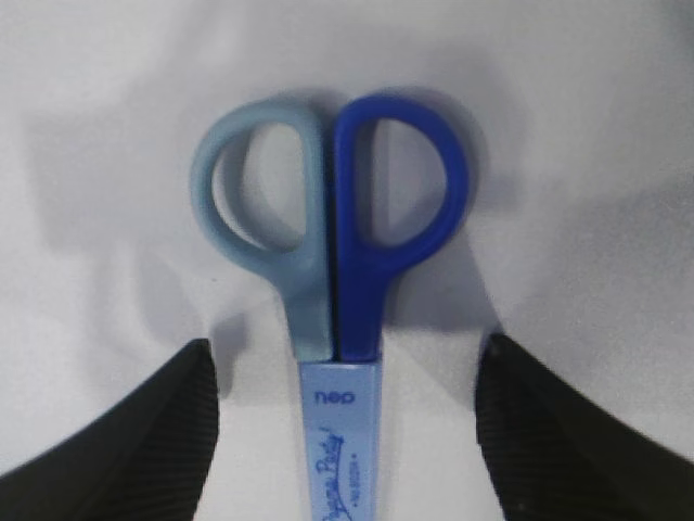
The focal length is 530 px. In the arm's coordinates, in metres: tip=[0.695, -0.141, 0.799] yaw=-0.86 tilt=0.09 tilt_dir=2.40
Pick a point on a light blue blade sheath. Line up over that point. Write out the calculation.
Light blue blade sheath: at (341, 423)
Spot straight below the gripper: (344, 351)
Error right in the picture ≈ 0.000 m
Error up in the picture ≈ -0.013 m
Picture right, in the arm's axes = (cos(yaw), sin(yaw)) = (cos(-0.86), sin(-0.86)) = (0.652, -0.758)
Picture up, in the arm's axes = (-sin(yaw), cos(yaw)) = (0.758, 0.652)
Move = error right × picture right + error up × picture up = 0.000 × (0.652, -0.758) + (-0.013) × (0.758, 0.652) = (-0.010, -0.008) m
Target = tip + move = (0.695, -0.141) + (-0.010, -0.008) = (0.685, -0.149) m
Length of the move = √((-0.010)² + (-0.008)²) = 0.013 m
Lined up to begin with (within 0.02 m)? 0.013 < 0.02, so yes
